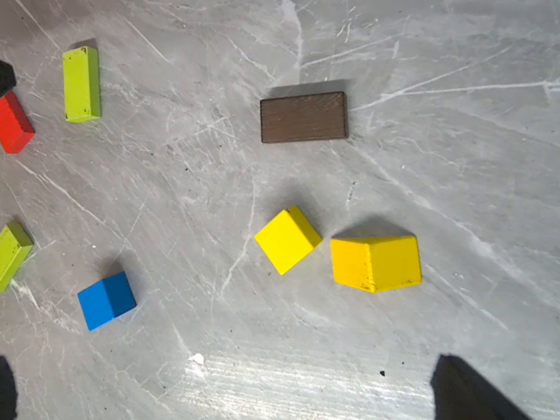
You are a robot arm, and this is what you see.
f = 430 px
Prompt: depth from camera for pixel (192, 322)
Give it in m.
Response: Pixel (192, 322) sits about 0.35 m away.

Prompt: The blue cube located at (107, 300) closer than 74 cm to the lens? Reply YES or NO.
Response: YES

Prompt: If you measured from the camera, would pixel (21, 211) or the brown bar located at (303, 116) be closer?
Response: The brown bar located at (303, 116).

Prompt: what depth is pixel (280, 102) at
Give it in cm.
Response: Approximately 30 cm.

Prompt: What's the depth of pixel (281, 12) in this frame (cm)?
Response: It's roughly 31 cm from the lens.

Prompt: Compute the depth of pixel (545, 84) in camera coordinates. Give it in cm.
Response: The camera is 27 cm from pixel (545, 84).

